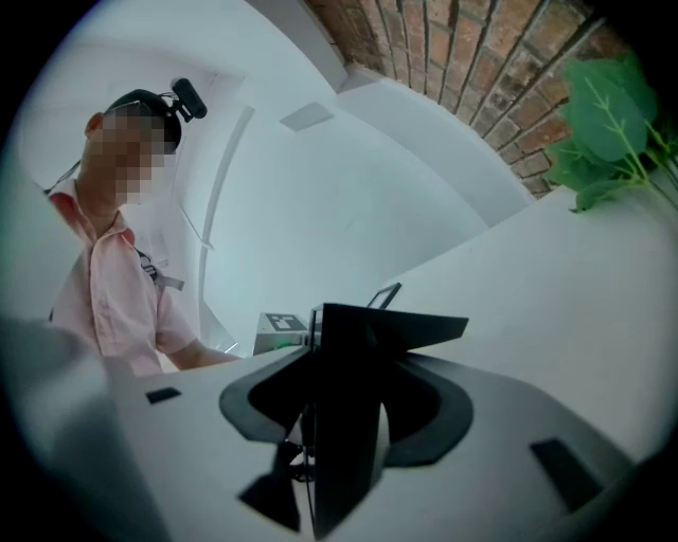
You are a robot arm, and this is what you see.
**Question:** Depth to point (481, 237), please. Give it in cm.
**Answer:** From where the picture was taken, point (481, 237) is about 24.1 centimetres away.

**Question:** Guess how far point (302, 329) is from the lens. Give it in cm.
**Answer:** Point (302, 329) has a depth from the camera of 21.9 centimetres.

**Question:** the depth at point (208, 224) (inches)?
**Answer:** Point (208, 224) appears at a camera distance of 45.7 inches.

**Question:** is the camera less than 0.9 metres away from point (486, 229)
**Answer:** Yes.

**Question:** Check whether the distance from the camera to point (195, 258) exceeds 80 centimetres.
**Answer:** Yes.

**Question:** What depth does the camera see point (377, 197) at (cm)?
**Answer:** The distance from the camera to point (377, 197) is 66.8 centimetres.

